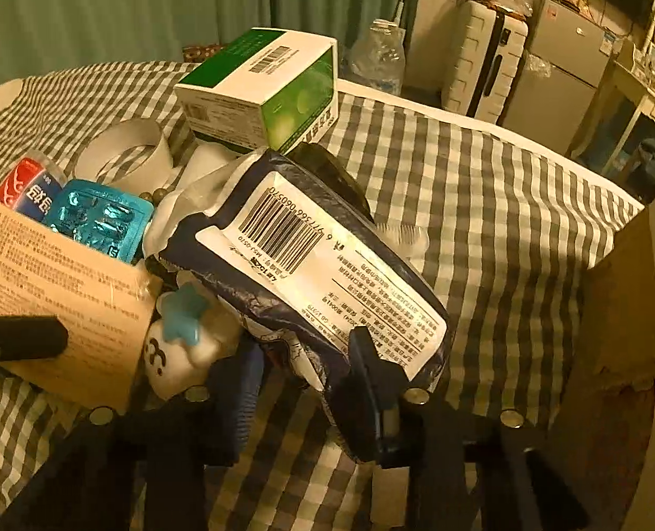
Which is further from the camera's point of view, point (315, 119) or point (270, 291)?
point (315, 119)

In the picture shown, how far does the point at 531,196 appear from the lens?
0.202m

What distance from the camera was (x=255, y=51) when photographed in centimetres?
17.5

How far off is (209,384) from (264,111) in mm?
141

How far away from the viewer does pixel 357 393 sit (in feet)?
0.298

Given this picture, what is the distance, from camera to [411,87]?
5.244ft

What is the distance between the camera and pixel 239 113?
16.6 cm

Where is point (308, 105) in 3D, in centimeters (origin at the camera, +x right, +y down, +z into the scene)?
(-1.1, -10.6, 19.8)

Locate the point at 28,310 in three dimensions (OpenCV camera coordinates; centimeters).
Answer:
(-12.2, 2.1, 9.1)

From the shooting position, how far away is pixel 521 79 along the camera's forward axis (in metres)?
1.049

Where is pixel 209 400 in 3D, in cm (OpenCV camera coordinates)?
(-3.0, 3.6, 7.6)

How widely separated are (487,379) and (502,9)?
1432 millimetres

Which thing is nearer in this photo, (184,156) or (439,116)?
(184,156)

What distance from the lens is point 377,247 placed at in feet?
0.375

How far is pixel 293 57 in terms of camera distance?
0.171 metres

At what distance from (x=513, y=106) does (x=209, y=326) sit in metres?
1.562

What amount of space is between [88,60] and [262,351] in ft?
3.644

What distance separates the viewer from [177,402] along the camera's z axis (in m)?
0.074

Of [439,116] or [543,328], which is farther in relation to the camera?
[439,116]

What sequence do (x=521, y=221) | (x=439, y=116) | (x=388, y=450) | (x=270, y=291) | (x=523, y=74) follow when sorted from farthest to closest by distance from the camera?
1. (x=523, y=74)
2. (x=439, y=116)
3. (x=521, y=221)
4. (x=270, y=291)
5. (x=388, y=450)

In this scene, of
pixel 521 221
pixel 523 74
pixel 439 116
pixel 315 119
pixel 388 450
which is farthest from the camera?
pixel 523 74

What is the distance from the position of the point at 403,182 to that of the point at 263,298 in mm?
153

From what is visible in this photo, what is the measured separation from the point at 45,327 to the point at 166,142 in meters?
0.168
